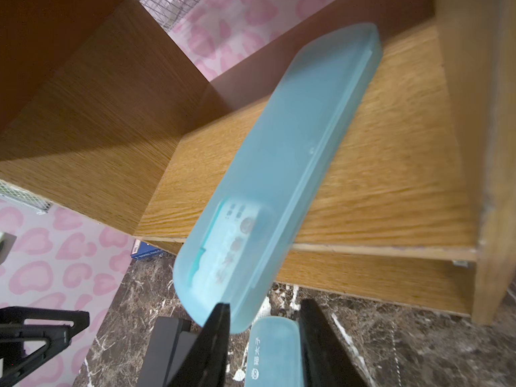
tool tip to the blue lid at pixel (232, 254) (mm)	40
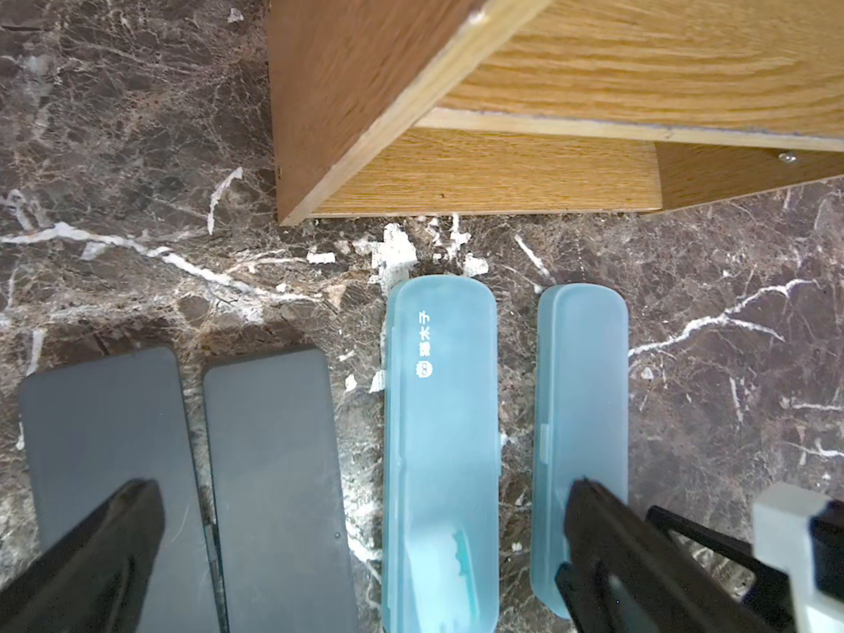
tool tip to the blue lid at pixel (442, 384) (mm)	187
